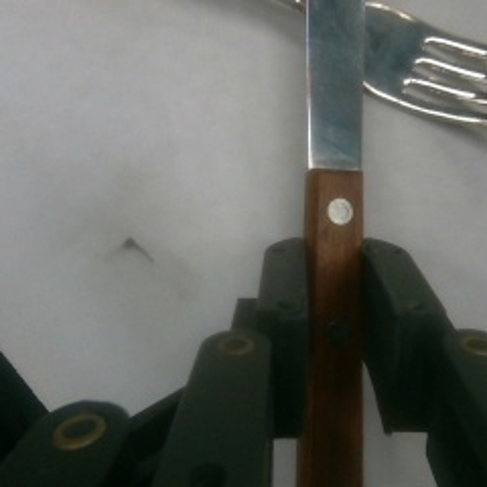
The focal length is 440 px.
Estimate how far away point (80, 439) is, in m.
0.053
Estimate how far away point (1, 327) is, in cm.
12.0
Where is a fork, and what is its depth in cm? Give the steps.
Location: (429, 74)
Edge pixels: (462, 123), (483, 44)
Size in pixels = sqrt((483 - 462)^2 + (123 - 44)^2) = 82 px
True size ≈ 2.3 cm
Distance = focal length * true size / size in pixels = 440 * 2.3 / 82 = 12.3 cm
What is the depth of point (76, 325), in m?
0.120
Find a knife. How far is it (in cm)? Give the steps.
Location: (331, 441)
Edge pixels: (307, 243), (360, 243)
Size in pixels = 360 - 307 = 53 px
True size ≈ 1.1 cm
Distance = focal length * true size / size in pixels = 440 * 1.1 / 53 = 9.1 cm
